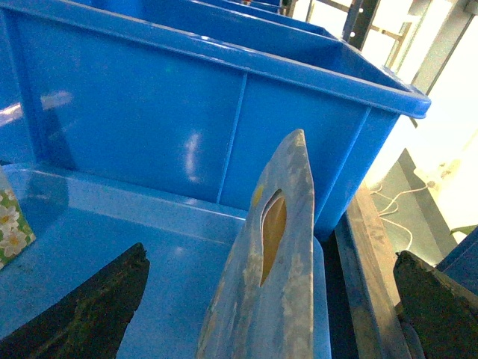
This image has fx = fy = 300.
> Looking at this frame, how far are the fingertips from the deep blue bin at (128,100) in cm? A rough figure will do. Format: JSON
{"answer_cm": 21}
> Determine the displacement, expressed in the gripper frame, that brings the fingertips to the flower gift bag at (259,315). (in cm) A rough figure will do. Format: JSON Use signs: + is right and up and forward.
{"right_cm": 0, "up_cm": -1, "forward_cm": -2}
